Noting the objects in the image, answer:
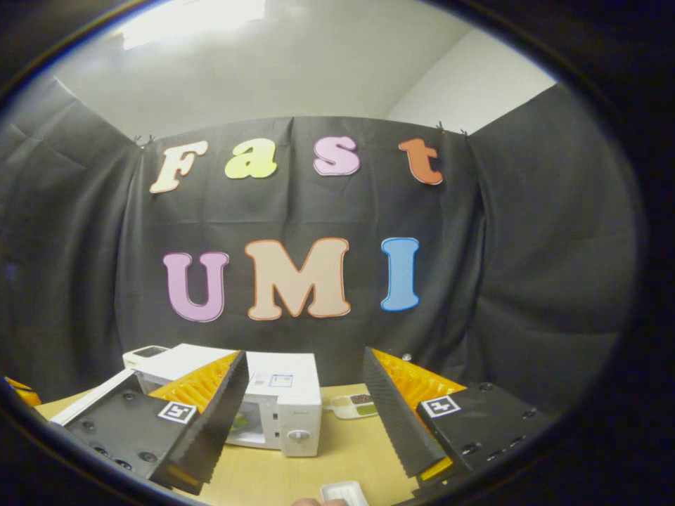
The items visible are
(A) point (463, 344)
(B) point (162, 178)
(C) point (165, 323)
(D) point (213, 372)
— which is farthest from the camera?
(A) point (463, 344)

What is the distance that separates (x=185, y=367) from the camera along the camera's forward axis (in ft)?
1.25

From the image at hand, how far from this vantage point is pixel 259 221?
0.79 m

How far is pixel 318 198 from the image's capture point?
842mm

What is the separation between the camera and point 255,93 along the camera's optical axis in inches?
53.11

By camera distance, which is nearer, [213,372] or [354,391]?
[213,372]

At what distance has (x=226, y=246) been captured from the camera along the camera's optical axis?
0.76 metres

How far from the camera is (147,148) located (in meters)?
0.73

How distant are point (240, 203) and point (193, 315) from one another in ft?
1.73

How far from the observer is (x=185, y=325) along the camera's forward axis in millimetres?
673

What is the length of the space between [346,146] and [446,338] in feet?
3.42

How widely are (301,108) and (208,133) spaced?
128.6 centimetres

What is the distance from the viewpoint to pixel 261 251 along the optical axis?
30.65 inches

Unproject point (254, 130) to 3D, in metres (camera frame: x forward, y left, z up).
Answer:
(0.846, 0.358, 0.653)

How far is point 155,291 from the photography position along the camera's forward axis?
66.2 centimetres

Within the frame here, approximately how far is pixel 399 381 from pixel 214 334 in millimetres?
813

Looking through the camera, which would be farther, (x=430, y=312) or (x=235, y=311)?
(x=430, y=312)

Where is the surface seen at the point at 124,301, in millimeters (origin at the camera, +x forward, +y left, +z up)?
(607, 892, -235)

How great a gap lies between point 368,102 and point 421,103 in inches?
22.68

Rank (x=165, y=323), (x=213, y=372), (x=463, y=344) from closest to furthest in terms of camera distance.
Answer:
1. (x=213, y=372)
2. (x=165, y=323)
3. (x=463, y=344)

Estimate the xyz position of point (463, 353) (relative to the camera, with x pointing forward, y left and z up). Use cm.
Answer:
(84.5, -62.5, -52.2)

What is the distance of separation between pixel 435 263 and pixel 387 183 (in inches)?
16.67

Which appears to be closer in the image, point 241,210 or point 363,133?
point 241,210
